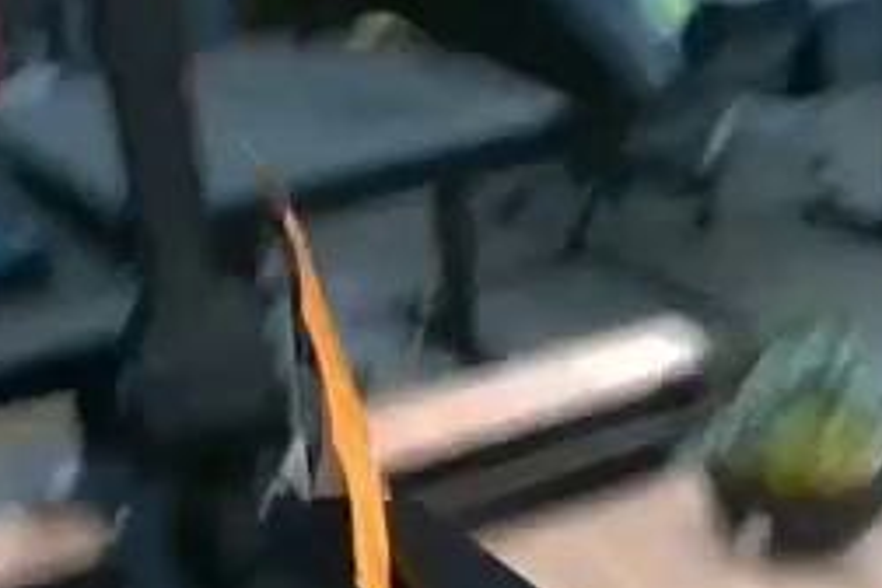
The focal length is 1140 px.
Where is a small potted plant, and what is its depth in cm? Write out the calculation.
Location: (796, 439)
Endpoints: (761, 515), (870, 360)
Apparent size = √((870 − 761)² + (515 − 360)²) = 189 px
Actual size ≈ 9.8 cm
Depth = focal length × actual size / apparent size = 1140 × 9.8 / 189 = 59.1 cm
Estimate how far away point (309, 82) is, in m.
1.26
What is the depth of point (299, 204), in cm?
93.3
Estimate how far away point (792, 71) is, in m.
4.30
